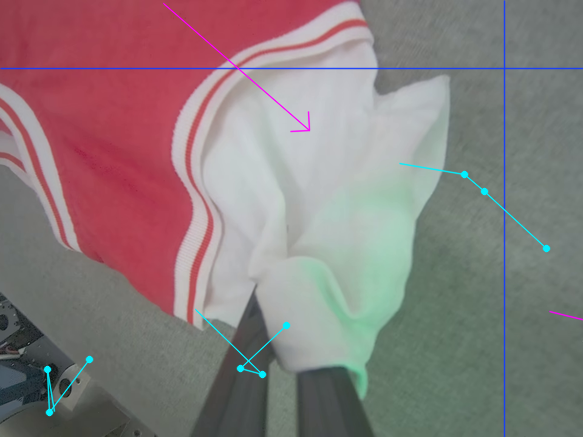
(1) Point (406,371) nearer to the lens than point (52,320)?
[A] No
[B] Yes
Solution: B
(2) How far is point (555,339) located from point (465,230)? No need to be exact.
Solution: 5 cm
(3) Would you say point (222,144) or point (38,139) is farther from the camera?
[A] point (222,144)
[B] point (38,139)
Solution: B
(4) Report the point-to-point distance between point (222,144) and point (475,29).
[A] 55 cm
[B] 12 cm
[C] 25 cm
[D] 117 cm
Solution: B
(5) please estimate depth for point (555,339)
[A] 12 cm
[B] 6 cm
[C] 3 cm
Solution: A
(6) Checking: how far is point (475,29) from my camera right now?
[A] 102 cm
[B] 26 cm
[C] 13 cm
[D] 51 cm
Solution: C
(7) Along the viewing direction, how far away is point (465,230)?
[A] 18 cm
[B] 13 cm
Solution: B
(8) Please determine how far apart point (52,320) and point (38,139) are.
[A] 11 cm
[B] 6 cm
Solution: A
